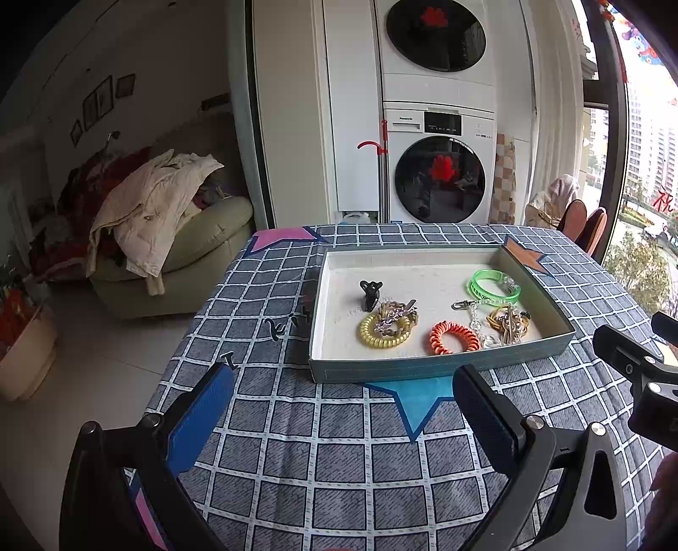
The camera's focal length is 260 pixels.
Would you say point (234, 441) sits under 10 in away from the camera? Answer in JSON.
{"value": true}
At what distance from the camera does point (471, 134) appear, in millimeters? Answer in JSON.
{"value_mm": 1027}
